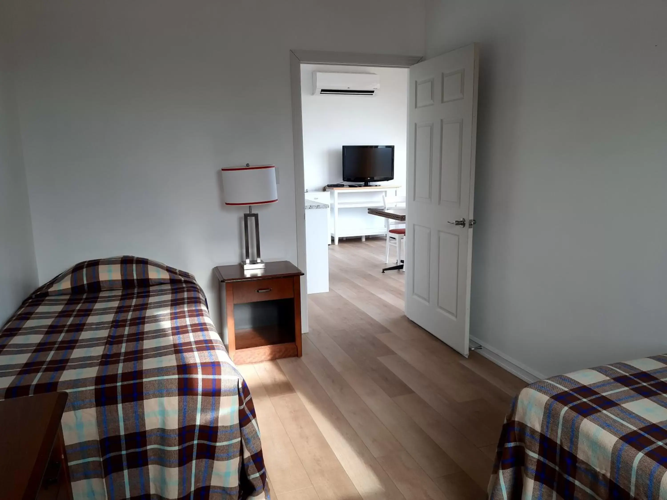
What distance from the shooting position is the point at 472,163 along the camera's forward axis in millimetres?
2912

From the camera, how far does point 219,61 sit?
317 centimetres

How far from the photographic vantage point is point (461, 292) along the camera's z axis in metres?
3.11

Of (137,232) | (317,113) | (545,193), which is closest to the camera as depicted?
(545,193)

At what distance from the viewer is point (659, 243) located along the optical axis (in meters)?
2.02

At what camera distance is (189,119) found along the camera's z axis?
3.17 metres

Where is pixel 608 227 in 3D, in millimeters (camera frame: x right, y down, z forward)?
(1258, -104, 2240)

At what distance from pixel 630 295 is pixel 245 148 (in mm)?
2401

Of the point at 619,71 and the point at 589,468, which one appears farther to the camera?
the point at 619,71

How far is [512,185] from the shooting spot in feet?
9.33

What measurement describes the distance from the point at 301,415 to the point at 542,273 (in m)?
1.49

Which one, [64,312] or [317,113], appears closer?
[64,312]

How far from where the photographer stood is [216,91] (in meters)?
3.20

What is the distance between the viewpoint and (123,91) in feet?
9.90

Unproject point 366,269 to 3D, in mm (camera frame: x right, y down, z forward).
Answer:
(387, 222, 5664)

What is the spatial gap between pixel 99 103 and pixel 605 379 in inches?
118

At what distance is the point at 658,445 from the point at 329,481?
1201 mm

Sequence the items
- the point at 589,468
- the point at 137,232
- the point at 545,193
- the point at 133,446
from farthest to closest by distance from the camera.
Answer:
the point at 137,232
the point at 545,193
the point at 133,446
the point at 589,468

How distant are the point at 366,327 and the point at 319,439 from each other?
152 centimetres

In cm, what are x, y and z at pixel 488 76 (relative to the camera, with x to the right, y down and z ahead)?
(94, -105, 296)

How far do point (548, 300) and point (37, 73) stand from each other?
317cm

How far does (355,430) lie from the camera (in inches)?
93.2

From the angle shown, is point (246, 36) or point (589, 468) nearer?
point (589, 468)
